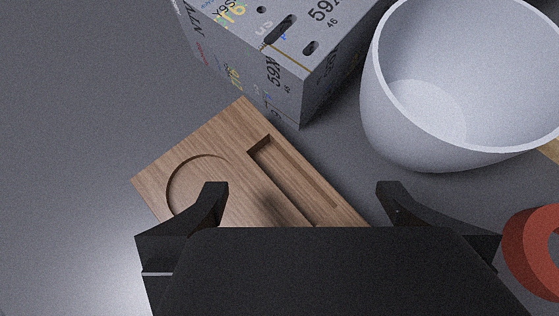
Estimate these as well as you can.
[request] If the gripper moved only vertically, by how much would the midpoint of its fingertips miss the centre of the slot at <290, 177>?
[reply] 1.7 centimeters
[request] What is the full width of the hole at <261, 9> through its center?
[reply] 0.6 centimeters
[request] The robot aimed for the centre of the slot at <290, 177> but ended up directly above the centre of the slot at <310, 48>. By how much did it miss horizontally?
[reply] 7.2 centimeters
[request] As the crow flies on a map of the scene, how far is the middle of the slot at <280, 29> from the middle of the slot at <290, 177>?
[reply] 8.6 centimeters
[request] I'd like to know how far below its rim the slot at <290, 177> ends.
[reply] 1.3 centimeters
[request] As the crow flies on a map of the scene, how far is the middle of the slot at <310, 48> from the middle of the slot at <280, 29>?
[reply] 2.3 centimeters
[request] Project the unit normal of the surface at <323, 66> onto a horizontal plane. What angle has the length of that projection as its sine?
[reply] 90 deg
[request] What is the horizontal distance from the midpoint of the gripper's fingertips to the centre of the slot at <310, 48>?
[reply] 8.8 centimeters
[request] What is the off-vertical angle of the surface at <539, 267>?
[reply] 90 deg
